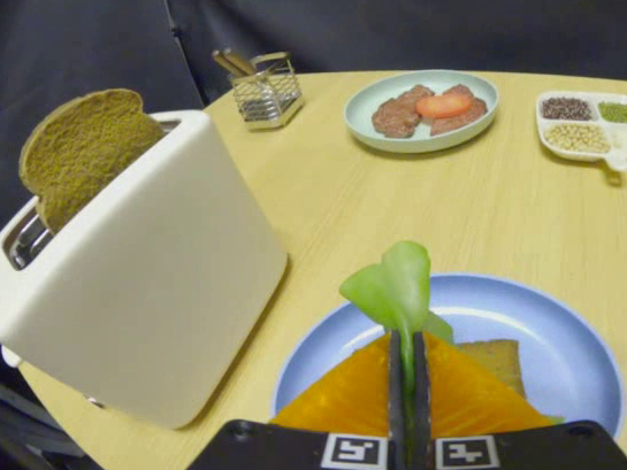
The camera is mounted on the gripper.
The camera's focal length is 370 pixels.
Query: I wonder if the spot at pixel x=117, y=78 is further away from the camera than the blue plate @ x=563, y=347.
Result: yep
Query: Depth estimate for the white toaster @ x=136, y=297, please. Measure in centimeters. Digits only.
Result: 18.3
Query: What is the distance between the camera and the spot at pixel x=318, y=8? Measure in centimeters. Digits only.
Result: 65.2
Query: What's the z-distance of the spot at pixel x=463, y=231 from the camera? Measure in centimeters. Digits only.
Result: 29.1
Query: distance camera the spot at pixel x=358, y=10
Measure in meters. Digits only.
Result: 0.620
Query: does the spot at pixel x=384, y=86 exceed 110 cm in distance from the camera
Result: nope
